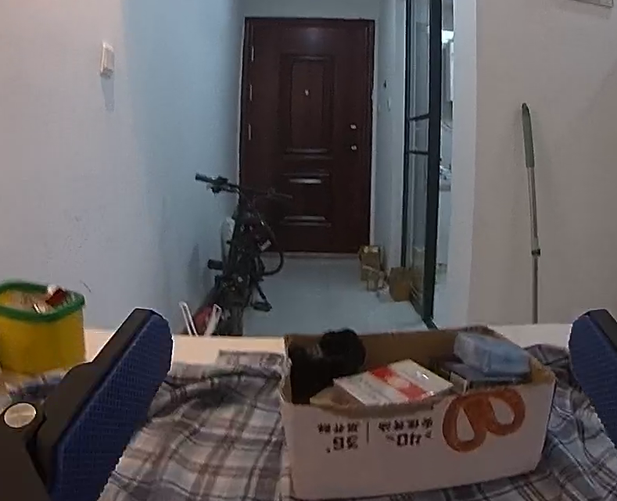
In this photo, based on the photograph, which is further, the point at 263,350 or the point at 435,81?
the point at 435,81

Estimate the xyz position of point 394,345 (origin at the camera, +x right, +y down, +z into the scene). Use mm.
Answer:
(82, 94, 460)

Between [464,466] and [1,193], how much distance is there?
0.978m

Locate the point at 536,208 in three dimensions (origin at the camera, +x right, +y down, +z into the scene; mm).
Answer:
(856, -141, 1665)

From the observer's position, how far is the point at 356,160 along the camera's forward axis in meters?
4.305

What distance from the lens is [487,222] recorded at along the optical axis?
1678 mm

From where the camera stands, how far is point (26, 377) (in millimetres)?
504

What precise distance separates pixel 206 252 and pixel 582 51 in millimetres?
2407

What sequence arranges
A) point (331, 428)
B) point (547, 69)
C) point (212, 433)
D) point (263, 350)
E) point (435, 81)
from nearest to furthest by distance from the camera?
1. point (331, 428)
2. point (212, 433)
3. point (263, 350)
4. point (547, 69)
5. point (435, 81)

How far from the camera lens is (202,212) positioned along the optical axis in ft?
9.487

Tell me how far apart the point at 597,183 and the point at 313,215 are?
116.51 inches

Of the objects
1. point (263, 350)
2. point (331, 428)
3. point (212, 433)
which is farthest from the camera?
point (263, 350)

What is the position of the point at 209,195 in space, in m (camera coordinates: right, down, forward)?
(-0.650, -0.347, 3.081)

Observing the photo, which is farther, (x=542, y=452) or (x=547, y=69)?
(x=547, y=69)

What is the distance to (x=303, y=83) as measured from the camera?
4.176 meters

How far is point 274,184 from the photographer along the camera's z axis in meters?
4.347

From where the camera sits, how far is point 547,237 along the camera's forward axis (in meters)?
1.685

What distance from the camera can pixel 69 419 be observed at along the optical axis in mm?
81

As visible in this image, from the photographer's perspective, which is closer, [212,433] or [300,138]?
[212,433]

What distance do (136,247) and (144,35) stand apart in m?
0.806

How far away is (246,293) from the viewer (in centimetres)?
258.6

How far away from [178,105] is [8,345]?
1.948 meters

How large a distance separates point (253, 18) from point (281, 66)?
0.538 metres
